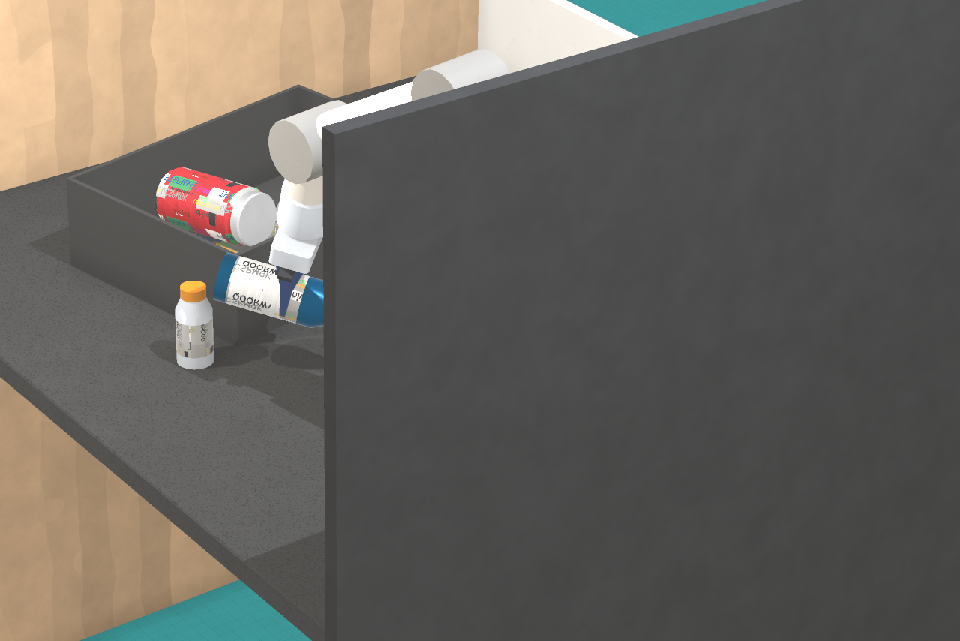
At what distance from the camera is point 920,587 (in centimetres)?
334.5

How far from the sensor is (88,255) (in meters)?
3.446

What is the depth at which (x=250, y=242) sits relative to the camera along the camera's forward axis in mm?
3324

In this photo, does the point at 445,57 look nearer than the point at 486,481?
No

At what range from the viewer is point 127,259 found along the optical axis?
11.133ft

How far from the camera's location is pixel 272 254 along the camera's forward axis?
3103mm

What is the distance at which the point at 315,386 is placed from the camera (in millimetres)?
3227

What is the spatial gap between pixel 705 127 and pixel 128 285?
911 millimetres

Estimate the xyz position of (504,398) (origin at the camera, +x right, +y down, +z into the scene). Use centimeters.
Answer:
(2.4, 7.8, 277.4)

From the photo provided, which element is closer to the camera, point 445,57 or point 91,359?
point 91,359

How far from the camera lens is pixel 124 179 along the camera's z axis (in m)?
3.490

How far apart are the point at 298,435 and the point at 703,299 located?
51.5 cm

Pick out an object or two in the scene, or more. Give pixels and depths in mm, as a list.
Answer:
- bottle [194,326]: 3229 mm

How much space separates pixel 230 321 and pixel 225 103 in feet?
2.001

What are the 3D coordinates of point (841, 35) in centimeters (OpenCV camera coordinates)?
(37.0, -29.2, 286.4)

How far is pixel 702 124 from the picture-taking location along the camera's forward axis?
2790mm

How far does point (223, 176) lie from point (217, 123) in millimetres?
78

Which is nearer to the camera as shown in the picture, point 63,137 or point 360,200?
point 360,200
